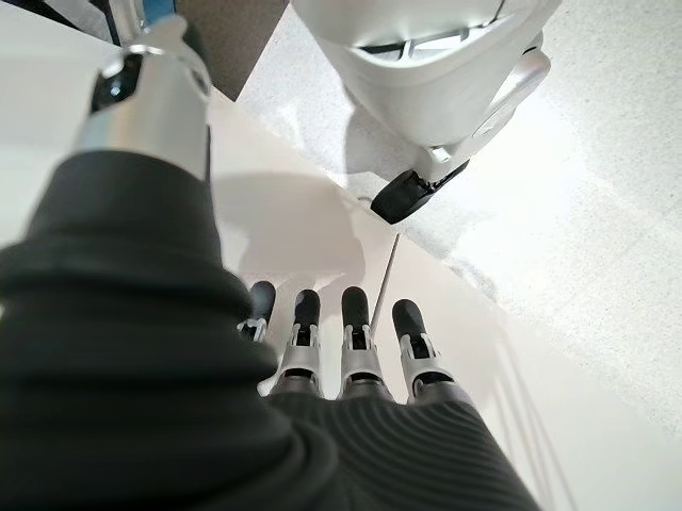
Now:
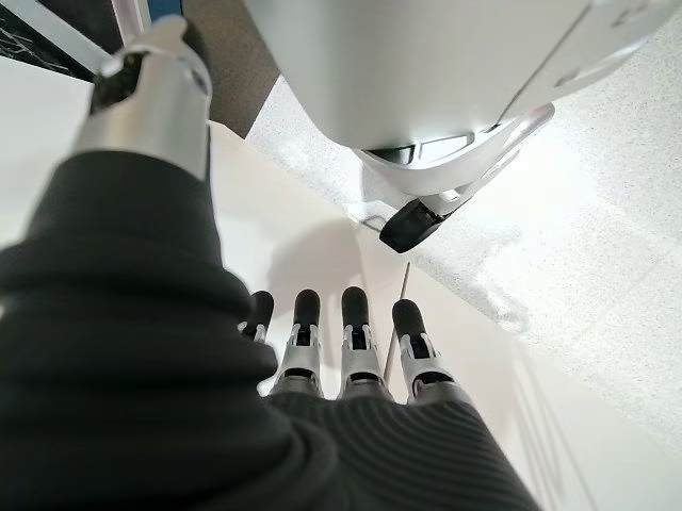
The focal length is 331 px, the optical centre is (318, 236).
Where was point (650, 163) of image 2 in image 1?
[641, 137]
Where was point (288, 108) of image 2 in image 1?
[280, 70]
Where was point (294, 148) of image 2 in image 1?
[286, 114]
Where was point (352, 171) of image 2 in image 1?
[344, 140]
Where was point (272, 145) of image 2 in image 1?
[263, 110]
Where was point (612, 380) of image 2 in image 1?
[589, 350]
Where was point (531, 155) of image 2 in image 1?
[524, 127]
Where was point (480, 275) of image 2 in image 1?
[467, 246]
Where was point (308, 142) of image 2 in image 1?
[300, 107]
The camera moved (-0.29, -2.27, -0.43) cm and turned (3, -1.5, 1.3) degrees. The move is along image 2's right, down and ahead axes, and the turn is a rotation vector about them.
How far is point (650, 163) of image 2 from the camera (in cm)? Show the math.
In image 1: (641, 137)
Lens distortion: too large to triangulate
Depth: about 50.4 cm
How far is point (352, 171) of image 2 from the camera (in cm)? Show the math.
In image 1: (344, 140)
Lens distortion: small
Without the rotation = (344, 140) rotated by (-3, 1.5, -1.3) degrees = (350, 158)
Disparity in y = 158 - 171 = -13 px
Pixels from centre = 158 - 236 = -78 px
Depth = (focal length * move down - pixels from centre * move ahead) / disparity = (331 * (-2.27) - (-78) * (-0.43)) / (-13) = (-751.37 - 33.54) / (-13) = -784.91 / (-13) = 60.4 cm
